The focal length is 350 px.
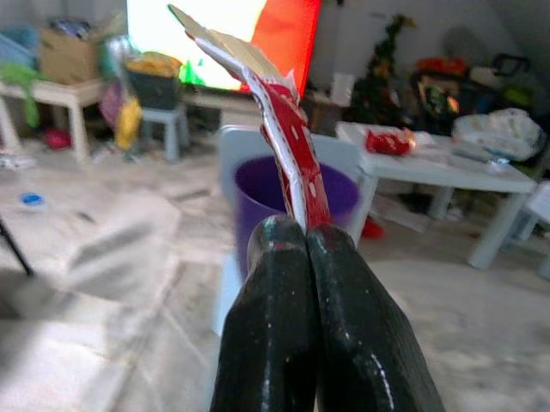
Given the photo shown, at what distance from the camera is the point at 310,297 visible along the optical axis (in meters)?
0.066

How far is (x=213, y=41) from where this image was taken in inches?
4.67

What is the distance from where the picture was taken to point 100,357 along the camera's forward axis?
955 millimetres

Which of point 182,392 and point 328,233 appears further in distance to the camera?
point 182,392

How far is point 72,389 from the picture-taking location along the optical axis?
34.51 inches

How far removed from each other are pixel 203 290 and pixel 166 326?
0.613 ft

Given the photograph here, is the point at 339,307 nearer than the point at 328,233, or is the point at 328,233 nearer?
the point at 339,307

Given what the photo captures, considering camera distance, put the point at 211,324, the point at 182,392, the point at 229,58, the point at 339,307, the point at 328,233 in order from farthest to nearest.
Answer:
the point at 211,324 → the point at 182,392 → the point at 229,58 → the point at 328,233 → the point at 339,307

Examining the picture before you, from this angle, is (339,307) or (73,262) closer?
(339,307)

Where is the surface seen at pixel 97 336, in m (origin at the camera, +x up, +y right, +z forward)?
(-0.391, -0.518, 1.005)

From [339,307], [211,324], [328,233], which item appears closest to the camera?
[339,307]

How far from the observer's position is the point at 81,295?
1123mm

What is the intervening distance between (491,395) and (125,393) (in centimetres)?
103.2

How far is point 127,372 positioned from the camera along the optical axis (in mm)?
929

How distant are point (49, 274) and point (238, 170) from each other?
0.867m

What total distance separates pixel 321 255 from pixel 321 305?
13 mm

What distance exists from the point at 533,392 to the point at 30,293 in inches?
62.47

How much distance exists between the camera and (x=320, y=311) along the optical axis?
0.214 feet

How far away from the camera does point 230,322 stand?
0.209 feet

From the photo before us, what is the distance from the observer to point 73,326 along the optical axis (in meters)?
1.021

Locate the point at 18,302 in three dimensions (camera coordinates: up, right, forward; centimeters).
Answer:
(-30.8, -79.1, 106.7)

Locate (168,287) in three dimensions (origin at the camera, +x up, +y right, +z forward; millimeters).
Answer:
(-294, -376, 1208)

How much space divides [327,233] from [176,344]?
1.069 metres
